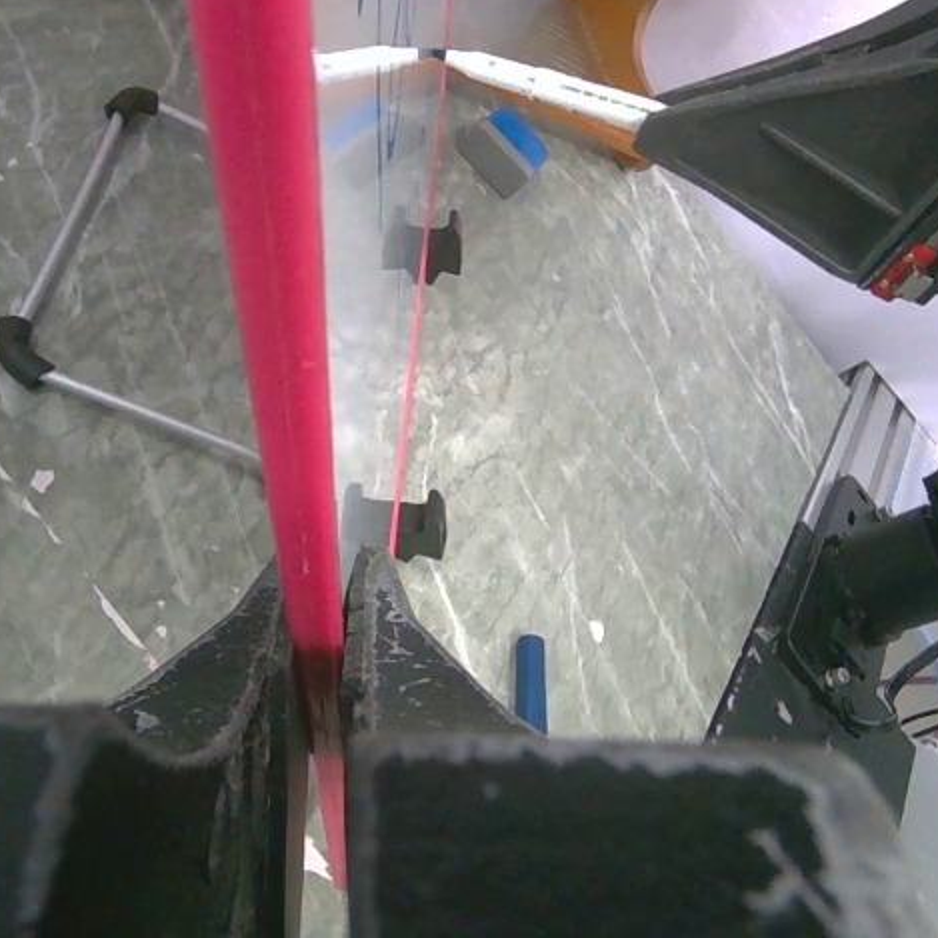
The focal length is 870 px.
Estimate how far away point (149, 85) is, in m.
0.377
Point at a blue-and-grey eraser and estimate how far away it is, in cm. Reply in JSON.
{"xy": [501, 147], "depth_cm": 49.1}
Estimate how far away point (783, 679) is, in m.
0.444
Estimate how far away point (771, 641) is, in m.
0.453
